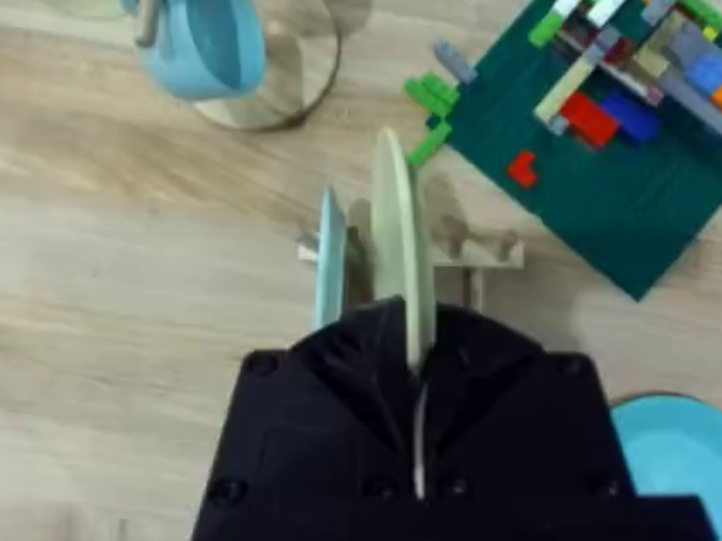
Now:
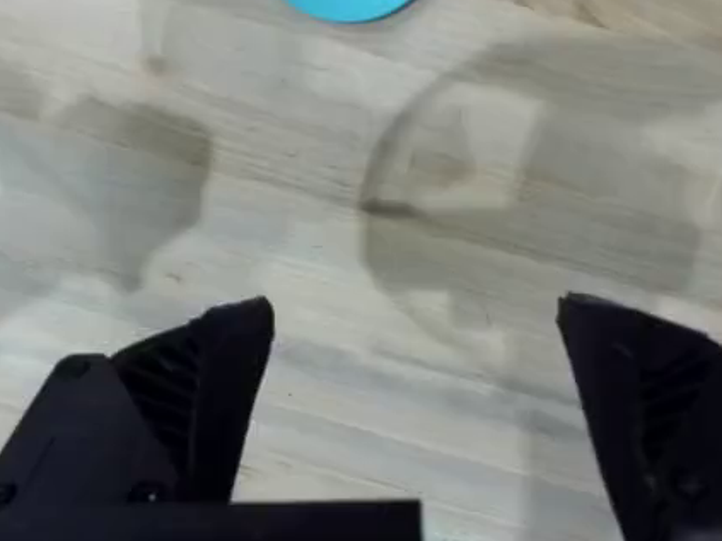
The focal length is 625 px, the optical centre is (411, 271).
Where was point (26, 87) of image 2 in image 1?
out of view
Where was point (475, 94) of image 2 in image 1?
out of view
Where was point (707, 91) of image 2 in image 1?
out of view
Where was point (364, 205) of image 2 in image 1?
out of view
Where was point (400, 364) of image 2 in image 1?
out of view
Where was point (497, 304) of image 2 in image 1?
out of view
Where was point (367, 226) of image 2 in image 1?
out of view
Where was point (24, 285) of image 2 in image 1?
out of view
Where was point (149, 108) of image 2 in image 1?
out of view
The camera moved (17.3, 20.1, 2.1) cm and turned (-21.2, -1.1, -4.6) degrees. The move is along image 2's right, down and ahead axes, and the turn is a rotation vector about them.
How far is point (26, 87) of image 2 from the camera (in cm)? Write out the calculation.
Same point in image 1: out of view, so can't triangulate
Estimated depth ≈ 38.0 cm
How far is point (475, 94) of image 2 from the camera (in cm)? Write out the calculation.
Same point in image 1: out of view, so can't triangulate
Estimated depth ≈ 36.0 cm
